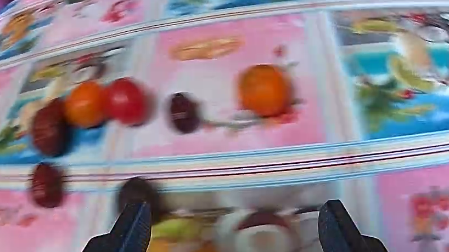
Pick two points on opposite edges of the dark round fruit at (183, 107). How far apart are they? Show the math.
True size ≈ 2.5 cm
Opposite edges: (181, 93), (187, 133)
Size in the image = √((187 - 181)² + (133 - 93)²) = 40 px
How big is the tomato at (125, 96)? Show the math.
True size ≈ 3.1 cm
Opposite edges: (124, 78), (129, 125)
Size in the image = √((129 - 124)² + (125 - 78)²) = 47 px
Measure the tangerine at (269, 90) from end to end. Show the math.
True size ≈ 3.0 cm
Opposite edges: (238, 90), (291, 90)
Size in the image = 291 - 238 = 53 px
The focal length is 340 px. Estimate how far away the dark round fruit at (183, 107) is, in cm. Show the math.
Distance = focal length · true size / size in the image = 340 · 2.5 / 40 = 21.2 cm
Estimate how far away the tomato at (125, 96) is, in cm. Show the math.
Distance = focal length · true size / size in the image = 340 · 3.1 / 47 = 22.4 cm
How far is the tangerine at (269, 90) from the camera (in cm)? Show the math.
Distance = focal length · true size / size in the image = 340 · 3.0 / 53 = 19.2 cm
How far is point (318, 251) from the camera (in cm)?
14.5
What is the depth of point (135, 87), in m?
0.209
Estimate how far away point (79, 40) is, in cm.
30.9
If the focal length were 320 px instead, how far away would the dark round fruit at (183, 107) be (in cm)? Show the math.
Distance = focal length · true size / size in the image = 320 · 2.5 / 40 = 20.0 cm
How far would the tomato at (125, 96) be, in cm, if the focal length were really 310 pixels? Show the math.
Distance = focal length · true size / size in the image = 310 · 3.1 / 47 = 20.4 cm
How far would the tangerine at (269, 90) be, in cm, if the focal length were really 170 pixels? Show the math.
Distance = focal length · true size / size in the image = 170 · 3.0 / 53 = 9.6 cm
